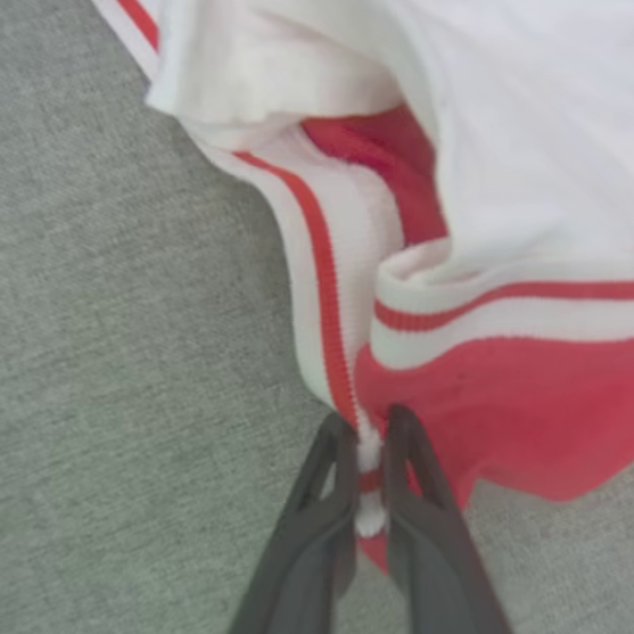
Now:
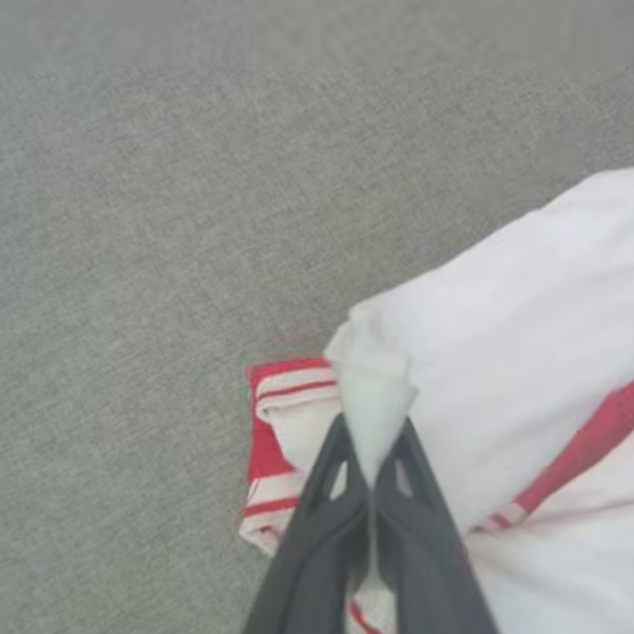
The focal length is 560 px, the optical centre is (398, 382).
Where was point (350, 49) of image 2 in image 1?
out of view
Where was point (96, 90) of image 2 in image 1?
out of view
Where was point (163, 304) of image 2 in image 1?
out of view
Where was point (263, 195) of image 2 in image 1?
out of view
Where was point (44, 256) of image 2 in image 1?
out of view
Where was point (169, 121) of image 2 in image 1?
out of view
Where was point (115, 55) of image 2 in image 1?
out of view
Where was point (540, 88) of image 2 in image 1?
out of view
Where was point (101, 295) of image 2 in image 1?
out of view
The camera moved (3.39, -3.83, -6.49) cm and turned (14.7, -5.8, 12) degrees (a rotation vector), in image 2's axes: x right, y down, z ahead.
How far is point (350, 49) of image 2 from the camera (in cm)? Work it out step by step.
In image 1: out of view, so can't triangulate
Estimated depth: about 25.7 cm
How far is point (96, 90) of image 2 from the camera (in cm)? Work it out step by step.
In image 1: out of view, so can't triangulate
Estimated depth: about 24.8 cm
